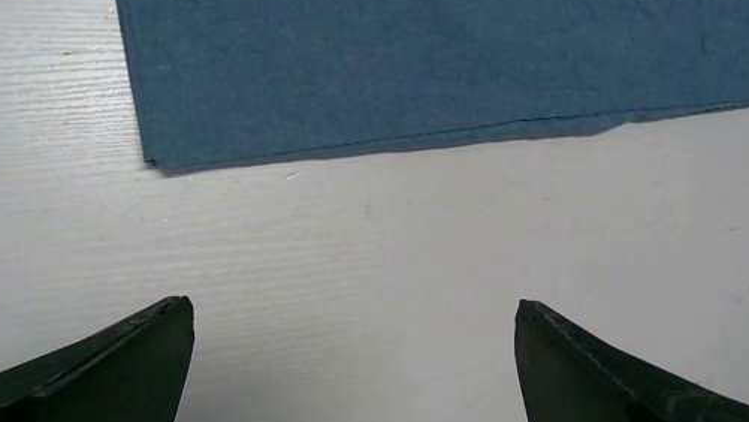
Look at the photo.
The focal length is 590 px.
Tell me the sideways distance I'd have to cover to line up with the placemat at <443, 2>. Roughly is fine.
Right: 5 cm

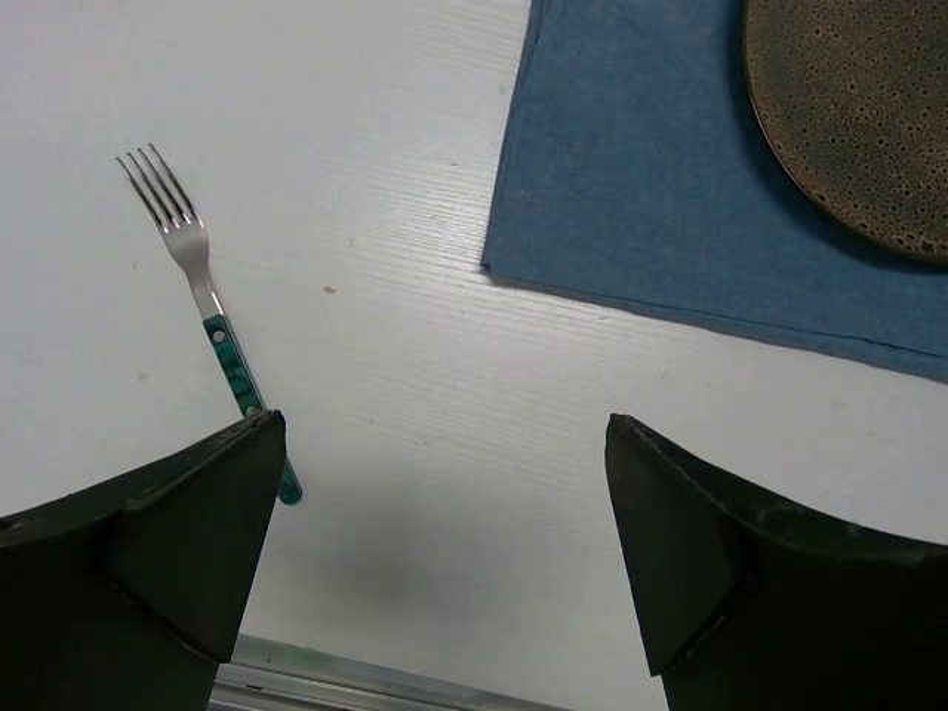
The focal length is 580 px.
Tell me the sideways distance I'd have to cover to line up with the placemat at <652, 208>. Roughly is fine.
Right: 11 cm

